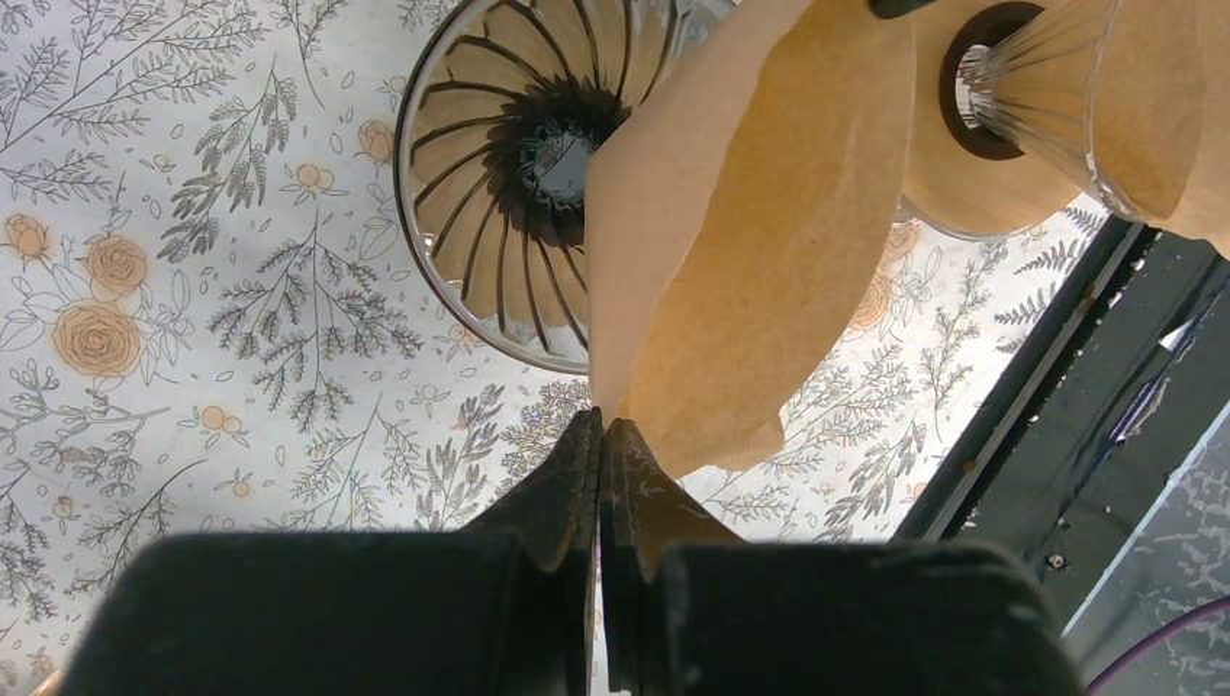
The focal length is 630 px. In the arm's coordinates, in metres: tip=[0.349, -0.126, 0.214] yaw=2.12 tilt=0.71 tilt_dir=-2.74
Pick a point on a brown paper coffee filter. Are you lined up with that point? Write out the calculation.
Brown paper coffee filter: pixel (744, 187)
Where the gripper would land, going straight down: (568, 325)
Gap right in the picture ~ 0.028 m
Gap up in the picture ~ 0.057 m
Picture right, in the arm's axes = (cos(yaw), sin(yaw)) = (cos(2.12), sin(2.12)) = (-0.522, 0.853)
Picture up, in the arm's axes = (-sin(yaw), cos(yaw)) = (-0.853, -0.522)
Move = gap right * picture right + gap up * picture up = 0.028 * (-0.522, 0.853) + 0.057 * (-0.853, -0.522) = (-0.063, -0.006) m
New position = tip + move = (0.349, -0.126) + (-0.063, -0.006) = (0.286, -0.132) m
Distance to move = sqrt((-0.063)**2 + (-0.006)**2) = 0.063 m
Lined up (within 0.02 m)? 0.063 >= 0.02, so no
